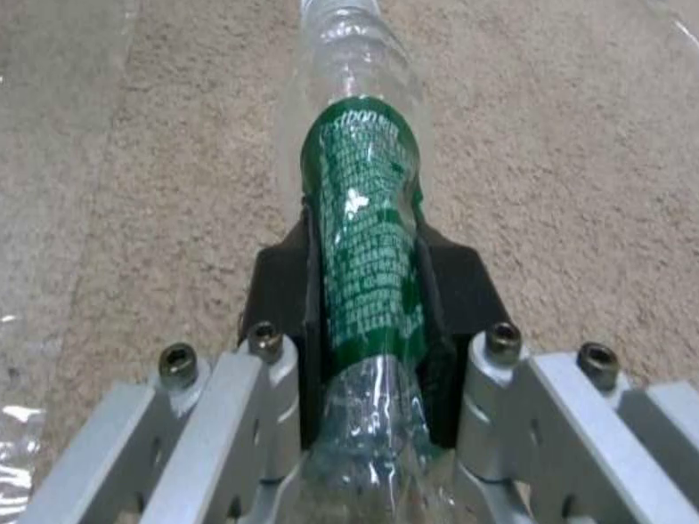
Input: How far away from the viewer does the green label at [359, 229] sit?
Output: 10.5 cm.
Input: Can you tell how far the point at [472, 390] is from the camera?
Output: 8.5 cm.
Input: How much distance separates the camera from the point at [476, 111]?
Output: 26.0 cm.
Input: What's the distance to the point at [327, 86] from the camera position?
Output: 13.2 cm.
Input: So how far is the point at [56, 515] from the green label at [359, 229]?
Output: 7.1 cm.
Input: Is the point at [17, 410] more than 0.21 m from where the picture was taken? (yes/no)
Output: No.
